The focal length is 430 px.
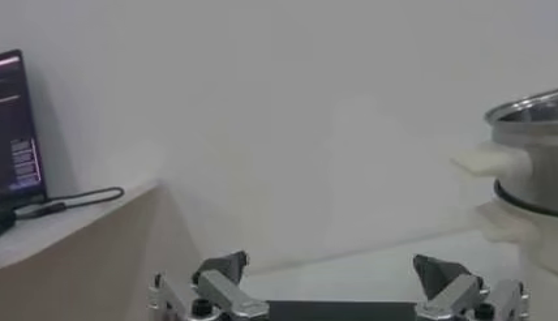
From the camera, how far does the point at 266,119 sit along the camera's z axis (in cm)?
72.1

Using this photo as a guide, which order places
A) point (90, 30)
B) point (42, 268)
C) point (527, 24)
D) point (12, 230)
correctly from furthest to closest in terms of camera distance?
point (42, 268)
point (90, 30)
point (527, 24)
point (12, 230)

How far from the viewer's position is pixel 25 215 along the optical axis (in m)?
0.598

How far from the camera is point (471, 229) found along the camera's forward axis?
0.684 m

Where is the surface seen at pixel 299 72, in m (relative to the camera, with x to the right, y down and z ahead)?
(0.034, -0.144, 0.701)

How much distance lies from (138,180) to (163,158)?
61 millimetres

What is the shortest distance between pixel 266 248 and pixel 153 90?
1.089 feet

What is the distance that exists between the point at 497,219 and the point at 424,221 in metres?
0.335

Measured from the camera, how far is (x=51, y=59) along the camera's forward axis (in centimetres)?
76.9

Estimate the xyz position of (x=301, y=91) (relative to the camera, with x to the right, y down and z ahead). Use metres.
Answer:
(0.039, -0.112, 0.705)

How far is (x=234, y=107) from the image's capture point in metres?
0.727

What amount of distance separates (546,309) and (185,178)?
1.871 feet

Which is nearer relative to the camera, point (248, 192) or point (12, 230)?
point (12, 230)

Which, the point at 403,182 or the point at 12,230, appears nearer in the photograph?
the point at 12,230

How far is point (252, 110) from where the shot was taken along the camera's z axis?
722 millimetres

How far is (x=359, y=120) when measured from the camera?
27.41 inches

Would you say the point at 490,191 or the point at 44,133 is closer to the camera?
the point at 490,191

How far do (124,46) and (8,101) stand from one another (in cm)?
21.6

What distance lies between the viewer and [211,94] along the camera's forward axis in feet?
2.394

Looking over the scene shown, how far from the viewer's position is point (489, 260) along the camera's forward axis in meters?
0.570

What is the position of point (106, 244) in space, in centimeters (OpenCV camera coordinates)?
(-31.0, 15.1, 80.2)

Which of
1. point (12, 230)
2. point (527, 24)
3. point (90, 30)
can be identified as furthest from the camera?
point (90, 30)

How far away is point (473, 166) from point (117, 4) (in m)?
0.637
